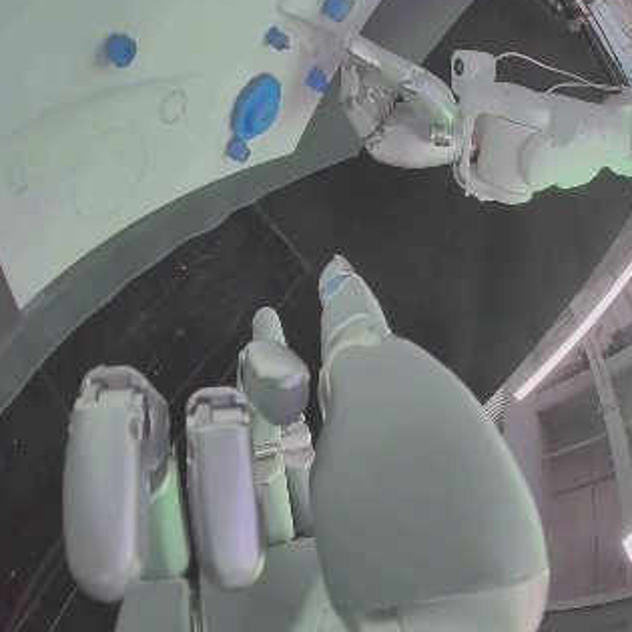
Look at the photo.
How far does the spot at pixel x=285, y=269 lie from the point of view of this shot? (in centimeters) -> 113.2 centimeters.
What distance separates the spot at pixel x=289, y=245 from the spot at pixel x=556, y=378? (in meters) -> 2.777 meters.
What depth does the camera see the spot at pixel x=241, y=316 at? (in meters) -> 0.994 meters.
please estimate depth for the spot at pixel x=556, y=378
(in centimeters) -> 204.5 centimeters.
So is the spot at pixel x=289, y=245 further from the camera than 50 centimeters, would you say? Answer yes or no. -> Yes.
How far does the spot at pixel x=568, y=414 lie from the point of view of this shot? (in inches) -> 75.7 inches.
